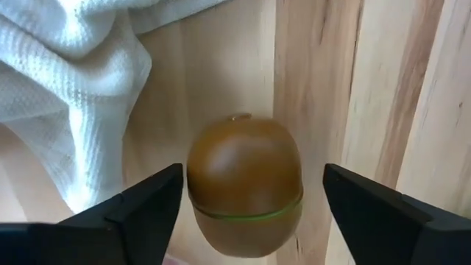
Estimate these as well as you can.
Which gripper-frame move puts the fingers right at the cloth seen at (76,62)? Answer in a sentence.

The fingertips need to go 62 millimetres left, 51 millimetres up and 18 millimetres back.

vertical distance from gripper axis to the brown kiwi-like toy ball seen at (244,164) (tool frame)? Tell me briefly.

Should be 13 millimetres up.

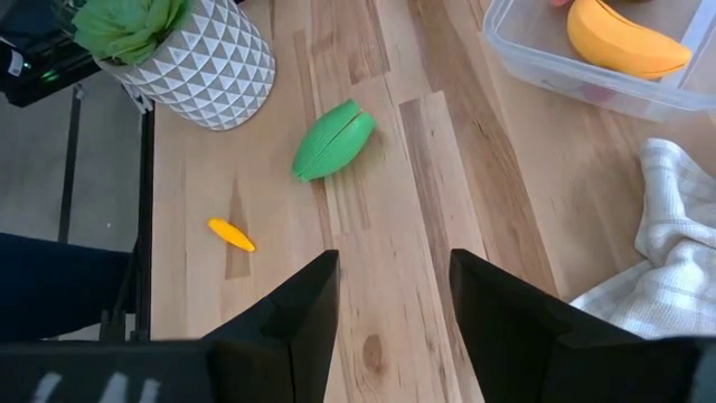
Which gripper-frame move puts the fingers right at the banana seen at (624,48)? Answer in a sentence.

The fingertips need to go 179 millimetres right, 69 millimetres up and 189 millimetres forward.

